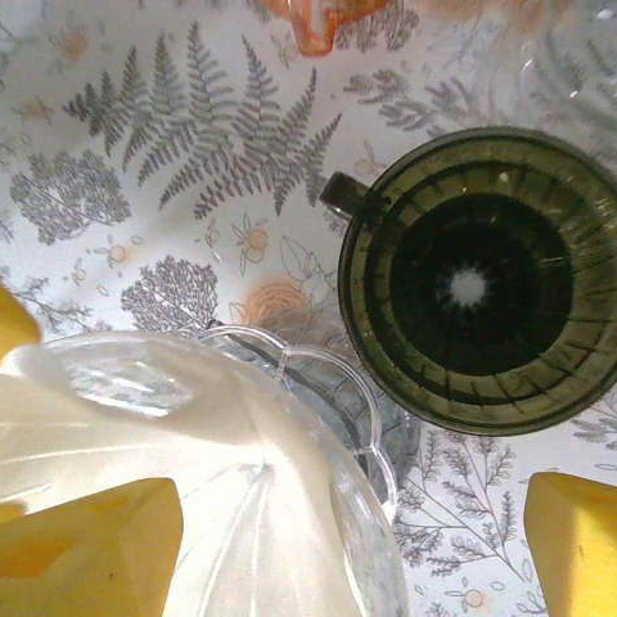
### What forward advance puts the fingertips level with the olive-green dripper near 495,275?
15.5 cm forward.

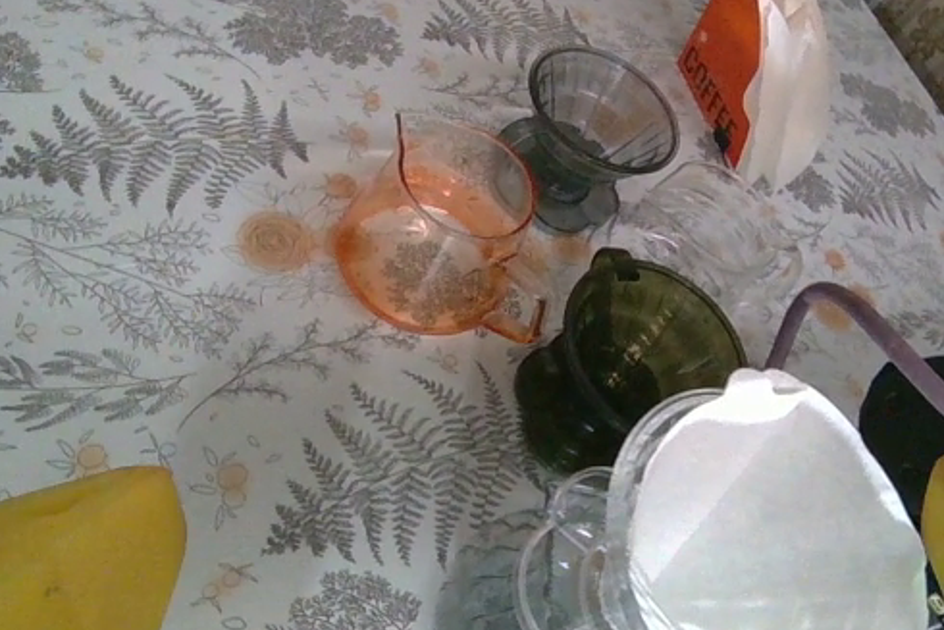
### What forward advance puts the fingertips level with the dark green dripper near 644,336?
27.8 cm forward.

